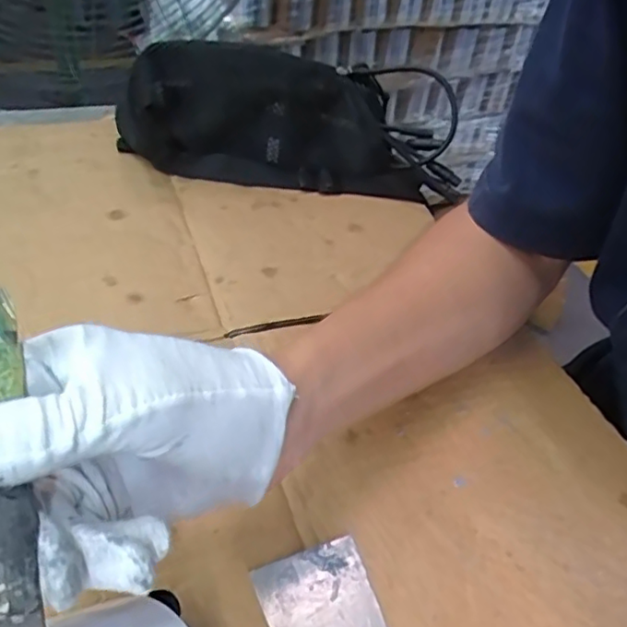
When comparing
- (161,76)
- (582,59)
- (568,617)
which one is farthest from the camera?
(161,76)

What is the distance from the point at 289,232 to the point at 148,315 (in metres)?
0.135

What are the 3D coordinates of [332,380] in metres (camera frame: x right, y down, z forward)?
(0.008, 0.029, 0.258)

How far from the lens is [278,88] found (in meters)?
0.505

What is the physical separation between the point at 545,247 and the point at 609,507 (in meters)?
0.148

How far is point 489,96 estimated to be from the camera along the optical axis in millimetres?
1884

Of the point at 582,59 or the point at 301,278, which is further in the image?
the point at 301,278

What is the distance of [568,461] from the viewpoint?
1.106 ft

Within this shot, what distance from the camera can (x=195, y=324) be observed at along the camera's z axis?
15.29 inches

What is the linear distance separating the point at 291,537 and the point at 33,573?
0.484 feet

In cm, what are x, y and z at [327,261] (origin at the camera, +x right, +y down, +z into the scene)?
(1.1, -3.9, 45.0)

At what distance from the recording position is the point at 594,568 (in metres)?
0.291

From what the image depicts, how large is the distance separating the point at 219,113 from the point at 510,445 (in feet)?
1.175

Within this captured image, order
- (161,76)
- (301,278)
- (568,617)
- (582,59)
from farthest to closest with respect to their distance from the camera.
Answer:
(161,76)
(301,278)
(582,59)
(568,617)

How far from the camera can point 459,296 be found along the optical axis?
1.102 ft

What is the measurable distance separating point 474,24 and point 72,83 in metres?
1.125

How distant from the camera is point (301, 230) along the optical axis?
0.477 m

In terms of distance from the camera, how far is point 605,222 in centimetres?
32.9

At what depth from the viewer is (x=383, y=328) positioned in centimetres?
29.6

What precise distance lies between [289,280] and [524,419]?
181mm

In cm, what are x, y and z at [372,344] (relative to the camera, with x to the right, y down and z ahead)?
(2.8, 1.5, 28.6)

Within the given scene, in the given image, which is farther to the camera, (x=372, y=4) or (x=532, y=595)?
(x=372, y=4)

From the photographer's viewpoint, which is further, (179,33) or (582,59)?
(179,33)
